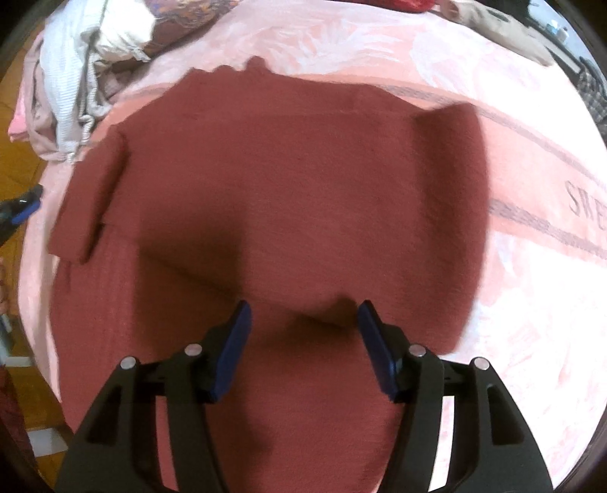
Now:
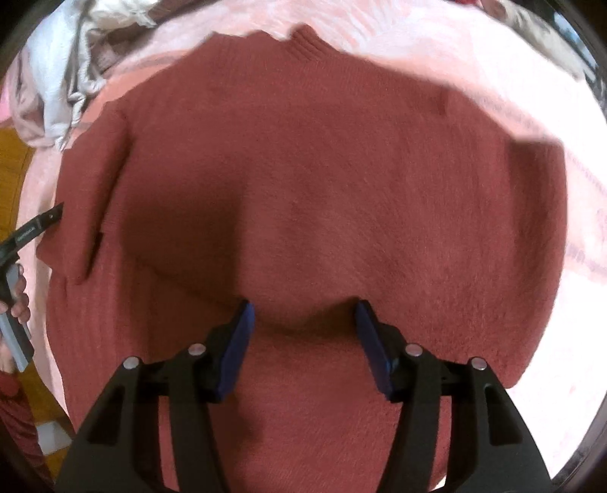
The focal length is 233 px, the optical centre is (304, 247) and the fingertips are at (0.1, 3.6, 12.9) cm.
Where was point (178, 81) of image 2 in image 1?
[165, 108]
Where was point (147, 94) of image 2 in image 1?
[142, 118]
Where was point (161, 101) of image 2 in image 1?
[152, 124]
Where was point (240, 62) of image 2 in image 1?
[210, 91]
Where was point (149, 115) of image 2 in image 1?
[143, 134]
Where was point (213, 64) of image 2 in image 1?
[192, 94]
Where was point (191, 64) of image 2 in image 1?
[176, 94]
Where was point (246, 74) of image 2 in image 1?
[212, 100]
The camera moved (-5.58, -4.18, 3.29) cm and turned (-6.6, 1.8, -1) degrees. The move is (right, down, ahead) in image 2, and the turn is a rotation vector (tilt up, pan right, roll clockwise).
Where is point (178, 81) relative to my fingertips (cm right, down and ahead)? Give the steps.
In image 1: (165, 108)
Lens distortion: too large to triangulate
Depth by eye ≈ 15.2 cm
Right of the camera ≈ -11.8 cm
Down from the camera ≈ -15.6 cm
Offset = (right, down, depth) - fingertips = (-11.8, -15.6, 15.2) - (0.1, 3.6, 12.9) = (-11.9, -19.2, 2.3) cm
Between the fingers? no
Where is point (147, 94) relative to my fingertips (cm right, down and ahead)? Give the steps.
In image 1: (142, 118)
Lens distortion: too large to triangulate
Depth by eye ≈ 15.6 cm
Right of the camera ≈ -16.0 cm
Down from the camera ≈ -15.5 cm
Offset = (right, down, depth) - fingertips = (-16.0, -15.5, 15.6) - (0.1, 3.6, 12.9) = (-16.1, -19.1, 2.7) cm
Between the fingers? no
